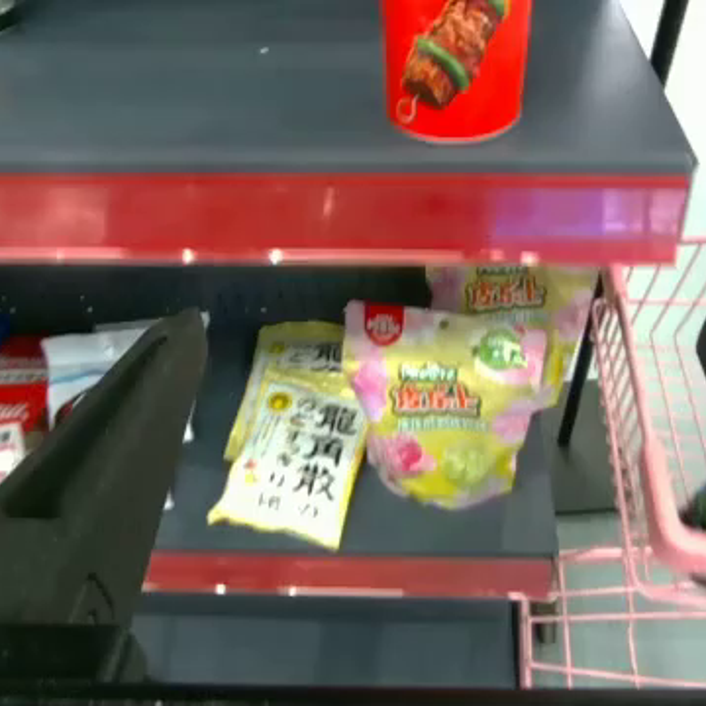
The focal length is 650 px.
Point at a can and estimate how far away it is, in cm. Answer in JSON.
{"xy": [455, 40], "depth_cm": 26.5}
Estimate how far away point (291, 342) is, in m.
0.754
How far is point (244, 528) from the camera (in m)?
0.620
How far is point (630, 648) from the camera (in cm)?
92.6
